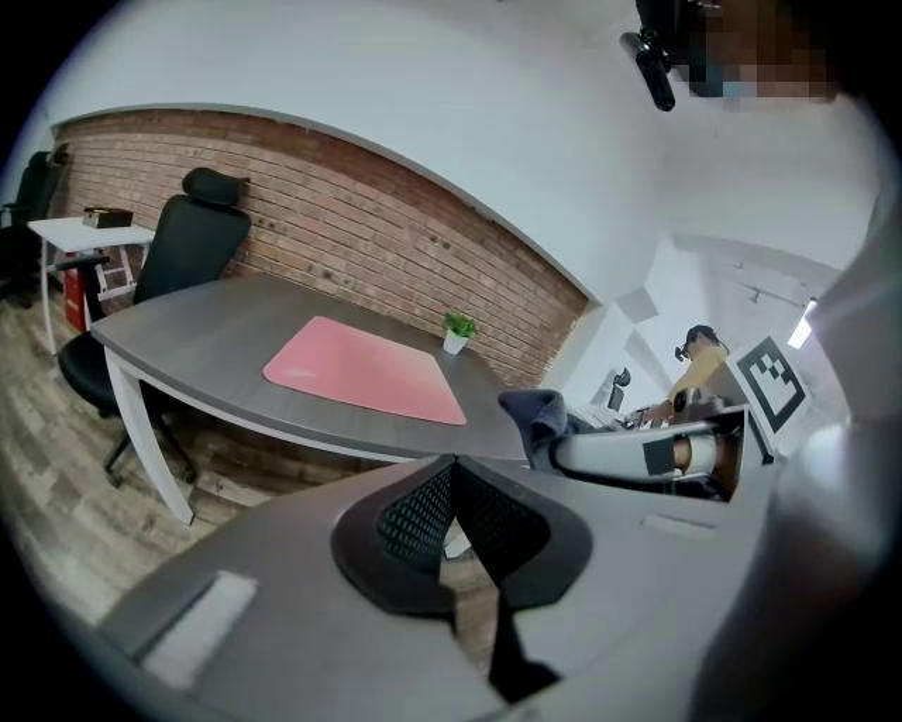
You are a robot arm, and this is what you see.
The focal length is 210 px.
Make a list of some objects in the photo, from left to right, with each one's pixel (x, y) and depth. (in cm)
pink desk mat: [331, 360]; 45.5 cm
potted green plant: [460, 327]; 95.8 cm
dark gray cloth: [541, 418]; 11.7 cm
white desk: [599, 415]; 113.5 cm
black office chair: [616, 398]; 167.5 cm

